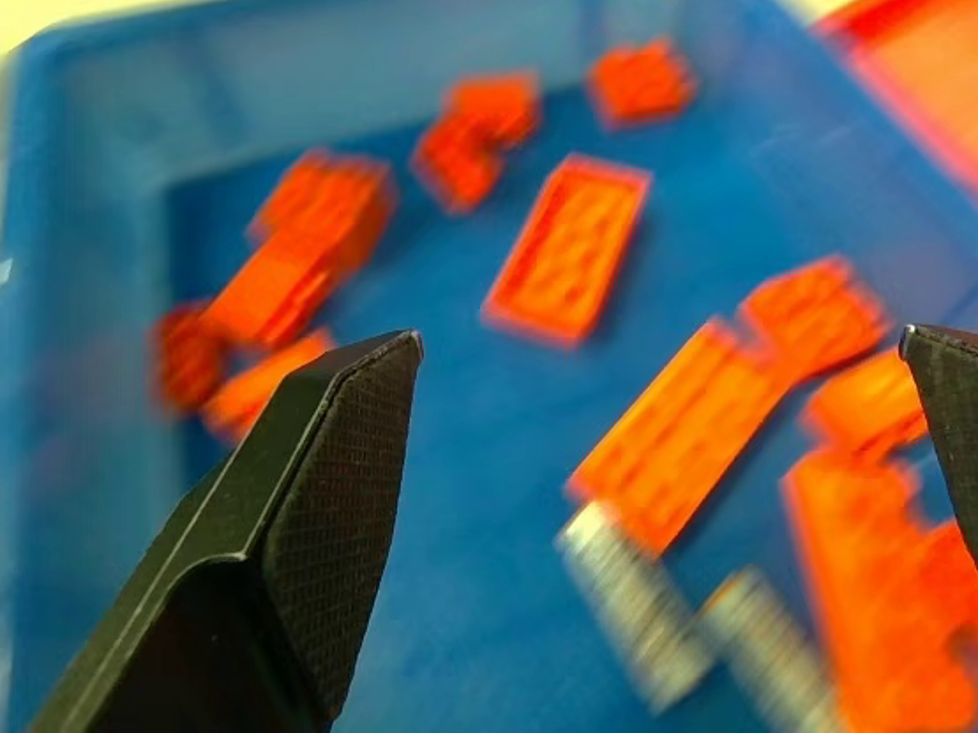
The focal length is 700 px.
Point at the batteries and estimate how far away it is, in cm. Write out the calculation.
Position in the image: (641, 604)
Edge pixels: (601, 621), (668, 581)
Apparent size = sqrt((668 - 601)^2 + (621 - 581)^2) = 78 px
Actual size: about 1.9 cm
Depth = focal length * actual size / apparent size = 700 * 1.9 / 78 = 17.1 cm
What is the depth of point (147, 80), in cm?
22.9
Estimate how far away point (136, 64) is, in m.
0.225
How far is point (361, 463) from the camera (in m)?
0.077
